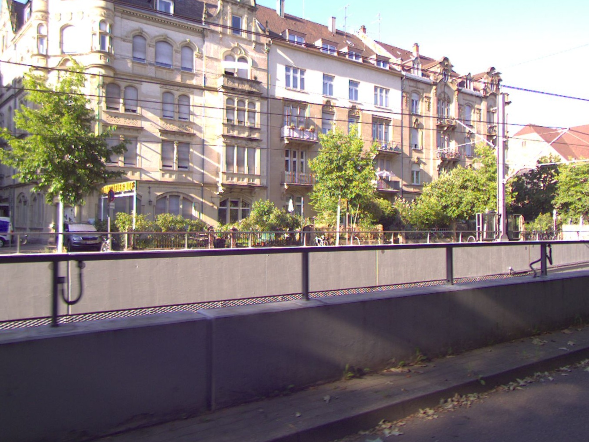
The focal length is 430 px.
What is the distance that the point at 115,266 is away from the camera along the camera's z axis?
10.1 meters

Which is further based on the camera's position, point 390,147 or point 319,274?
point 390,147

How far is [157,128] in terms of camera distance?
29.5 meters

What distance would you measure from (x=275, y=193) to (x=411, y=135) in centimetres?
1863

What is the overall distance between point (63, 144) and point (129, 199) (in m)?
12.3

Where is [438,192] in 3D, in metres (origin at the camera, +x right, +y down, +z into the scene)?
(12.78, -2.47, 39.81)

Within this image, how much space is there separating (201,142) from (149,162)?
4270mm

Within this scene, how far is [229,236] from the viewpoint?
26561 mm

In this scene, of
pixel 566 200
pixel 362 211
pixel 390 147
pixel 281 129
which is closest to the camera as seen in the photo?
pixel 281 129

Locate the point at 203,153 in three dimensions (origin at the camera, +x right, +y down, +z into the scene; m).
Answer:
(-6.88, -4.90, 31.67)

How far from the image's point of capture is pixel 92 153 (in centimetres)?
1753

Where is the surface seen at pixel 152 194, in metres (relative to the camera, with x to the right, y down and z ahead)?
(-10.09, -1.82, 29.46)

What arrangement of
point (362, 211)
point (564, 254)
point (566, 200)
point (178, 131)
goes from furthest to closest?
point (566, 200)
point (362, 211)
point (178, 131)
point (564, 254)

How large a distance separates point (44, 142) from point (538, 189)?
69.1 metres

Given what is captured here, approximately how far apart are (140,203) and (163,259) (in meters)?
19.7

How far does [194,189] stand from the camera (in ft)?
103

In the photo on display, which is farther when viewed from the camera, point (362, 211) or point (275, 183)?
point (362, 211)

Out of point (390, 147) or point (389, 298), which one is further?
point (390, 147)

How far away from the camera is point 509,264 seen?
20496 millimetres

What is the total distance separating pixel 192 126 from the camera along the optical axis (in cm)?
3125

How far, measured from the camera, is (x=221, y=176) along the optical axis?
31.7 metres

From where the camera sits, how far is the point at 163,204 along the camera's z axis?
30.3 meters

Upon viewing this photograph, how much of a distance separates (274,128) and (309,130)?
9.99ft
